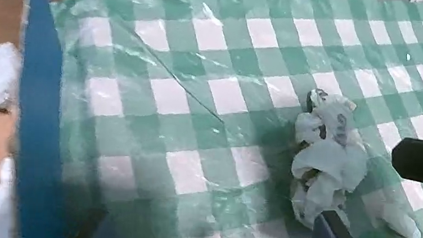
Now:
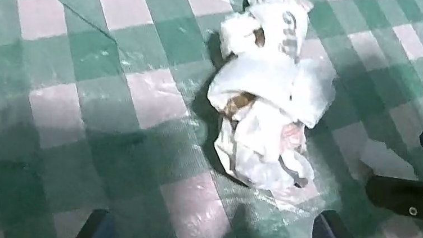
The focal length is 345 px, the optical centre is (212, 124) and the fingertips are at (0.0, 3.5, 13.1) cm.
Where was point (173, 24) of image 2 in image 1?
[261, 114]
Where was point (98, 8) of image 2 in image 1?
[210, 96]
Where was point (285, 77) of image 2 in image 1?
[337, 158]
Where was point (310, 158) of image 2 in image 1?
[348, 214]
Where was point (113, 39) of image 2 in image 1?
[221, 121]
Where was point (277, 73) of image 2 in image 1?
[332, 155]
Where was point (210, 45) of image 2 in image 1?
[285, 131]
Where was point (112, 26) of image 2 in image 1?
[220, 111]
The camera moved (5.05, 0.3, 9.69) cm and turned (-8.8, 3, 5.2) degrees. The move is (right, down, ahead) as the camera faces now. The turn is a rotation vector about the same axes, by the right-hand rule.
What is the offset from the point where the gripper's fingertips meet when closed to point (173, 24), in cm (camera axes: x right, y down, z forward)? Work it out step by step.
Match in image 1: (261, 114)
Lens distortion: small
With the camera's turn undone = (261, 114) rotated by (8.8, -3, -5.2) degrees = (240, 57)
Disparity in x = 240 − 173 = 67 px
Pixels from centre = 240 − 212 = 28 px
Depth = (focal length × move right − pixels from centre × move ahead) / disparity = (345 × 5.05 − 28 × 9.69) / 67 = (1742.25 − 271.32) / 67 = 1470.93 / 67 = 22.0 cm
Right of the camera ≈ -2.6 cm
Down from the camera ≈ -6.6 cm
Offset = (right, down, depth) − fingertips = (-2.6, -6.6, 22.0) − (0.0, 3.5, 13.1) = (-2.6, -10.1, 8.9) cm
Between the fingers? no
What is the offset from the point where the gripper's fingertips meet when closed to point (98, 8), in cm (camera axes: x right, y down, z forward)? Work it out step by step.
Match in image 1: (210, 96)
Lens distortion: too large to triangulate
Depth by eye ≈ 20.2 cm
Right of the camera ≈ -7.2 cm
Down from the camera ≈ -7.4 cm
Offset = (right, down, depth) − fingertips = (-7.2, -7.4, 20.2) − (0.0, 3.5, 13.1) = (-7.2, -10.9, 7.1) cm
Between the fingers? no
